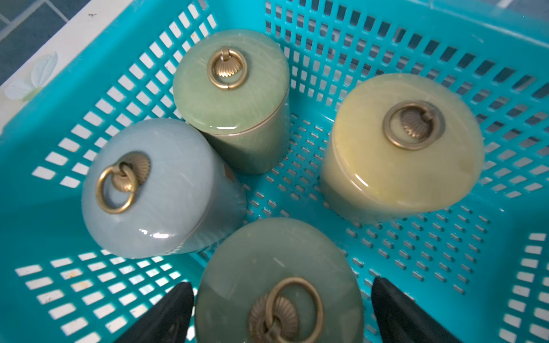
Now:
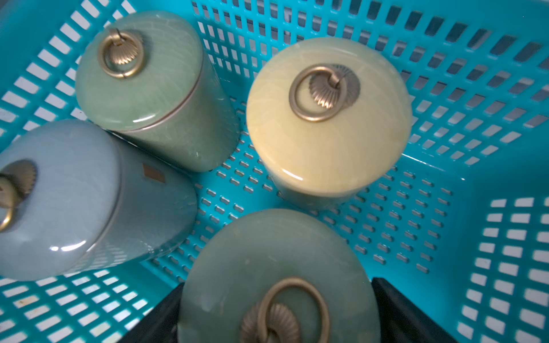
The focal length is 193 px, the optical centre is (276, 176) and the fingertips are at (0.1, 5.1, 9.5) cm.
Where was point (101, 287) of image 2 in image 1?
[160, 272]
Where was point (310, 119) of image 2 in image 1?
[402, 147]
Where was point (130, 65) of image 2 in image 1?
[234, 79]
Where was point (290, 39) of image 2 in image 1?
[356, 67]
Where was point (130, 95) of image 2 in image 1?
[230, 104]
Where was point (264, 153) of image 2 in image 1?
[352, 171]
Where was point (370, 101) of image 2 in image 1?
[454, 138]
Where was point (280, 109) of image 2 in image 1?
[372, 134]
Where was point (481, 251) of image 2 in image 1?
[520, 280]
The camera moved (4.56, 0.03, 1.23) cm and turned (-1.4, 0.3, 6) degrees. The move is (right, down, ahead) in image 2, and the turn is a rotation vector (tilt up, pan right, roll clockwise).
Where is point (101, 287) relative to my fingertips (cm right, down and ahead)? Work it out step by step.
Match in image 1: (160, 272)
Lens distortion: small
Without the rotation = (160, 272) rotated by (1.4, -0.3, -6) degrees = (170, 278)
Disparity in x = 170 − 101 = 69 px
Pixels from centre = 170 − 276 = -106 px
Depth = (focal length × move right − pixels from centre × move ahead) ÷ disparity = (193 × 4.56 − (-106) × 1.23) ÷ 69 = (880.08 − (-130.38)) ÷ 69 = 1010.46 ÷ 69 = 14.6 cm
Right of the camera ≈ -13.3 cm
Down from the camera ≈ 7.8 cm
From the fingertips = (right, down, depth) − fingertips = (-13.3, 7.8, 14.6) − (0.1, 5.1, 9.5) = (-13.4, 2.7, 5.1) cm
Between the fingers? no
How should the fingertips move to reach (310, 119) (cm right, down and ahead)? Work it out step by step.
Match in image 1: (402, 147)
Lens distortion: small
Without the rotation = (402, 147) rotated by (1.4, -0.3, -6) degrees = (397, 129)
Disparity in x = 397 − 310 = 87 px
Pixels from centre = 397 − 276 = 121 px
Depth = (focal length × move right − pixels from centre × move ahead) ÷ disparity = (193 × 4.56 − 121 × 1.23) ÷ 87 = (880.08 − 148.83) ÷ 87 = 731.25 ÷ 87 = 8.4 cm
Right of the camera ≈ 1.5 cm
Down from the camera ≈ -2.3 cm
From the fingertips = (right, down, depth) − fingertips = (1.5, -2.3, 8.4) − (0.1, 5.1, 9.5) = (1.4, -7.4, -1.1) cm
Between the fingers? no
